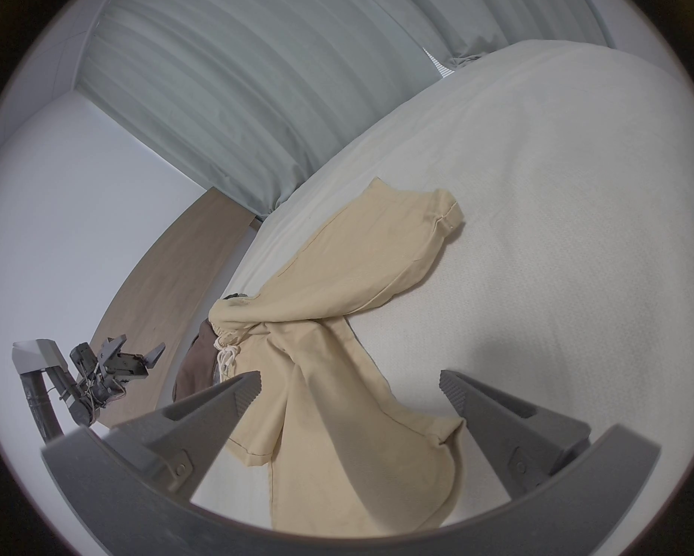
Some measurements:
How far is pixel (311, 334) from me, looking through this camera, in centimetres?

17.8 cm.

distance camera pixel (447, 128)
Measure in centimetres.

25.9 cm.

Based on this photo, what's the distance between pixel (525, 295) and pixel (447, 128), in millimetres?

328 mm.

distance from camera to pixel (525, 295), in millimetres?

86 mm.

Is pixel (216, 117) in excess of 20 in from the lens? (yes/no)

Yes.

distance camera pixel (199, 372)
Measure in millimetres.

381 mm.

